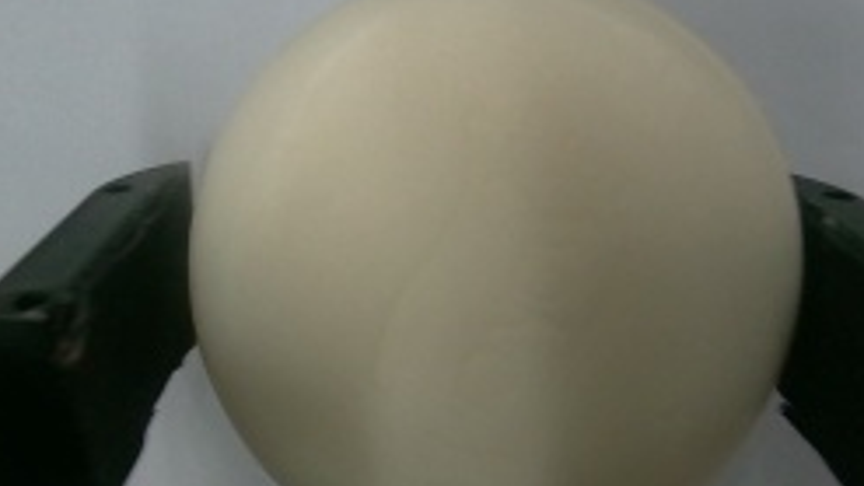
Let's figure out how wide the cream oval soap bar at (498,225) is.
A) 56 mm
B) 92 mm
A
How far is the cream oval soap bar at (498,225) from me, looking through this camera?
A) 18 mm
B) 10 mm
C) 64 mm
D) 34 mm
C
